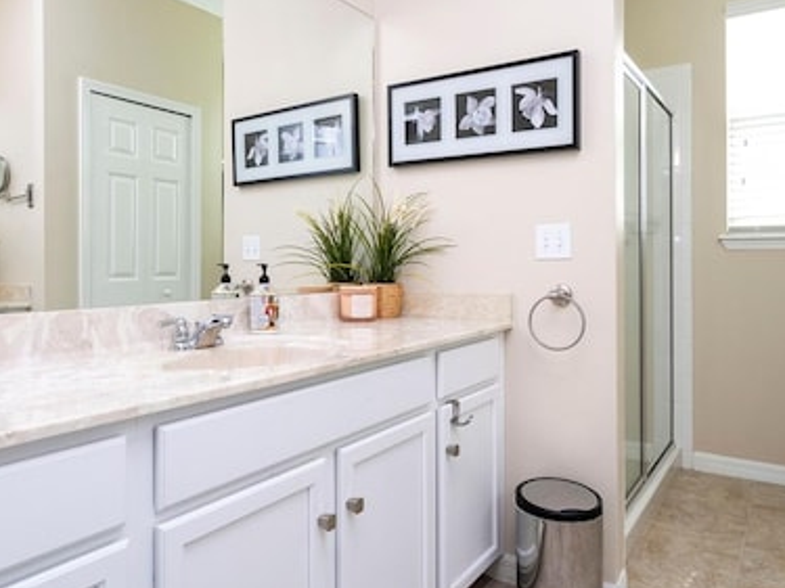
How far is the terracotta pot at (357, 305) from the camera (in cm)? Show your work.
Opposite edges: (337, 303), (378, 303)
Physical size ~ 14.0 cm
Apparent size = 378 - 337 = 41 px
Focal length ~ 610 px
Depth = focal length * physical size / apparent size = 610 * 14.0 / 41 = 208.3 cm
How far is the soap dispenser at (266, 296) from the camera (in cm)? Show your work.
Opposite edges: (263, 262), (263, 329)
Physical size ~ 21.0 cm
Apparent size = 329 - 262 = 67 px
Depth = focal length * physical size / apparent size = 610 * 21.0 / 67 = 191.2 cm
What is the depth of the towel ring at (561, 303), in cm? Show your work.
Opposite edges: (558, 285), (557, 353)
Physical size ~ 21.6 cm
Apparent size = sqrt((558 - 557)**2 + (353 - 285)**2) = 68 px
Depth = focal length * physical size / apparent size = 610 * 21.6 / 68 = 193.8 cm
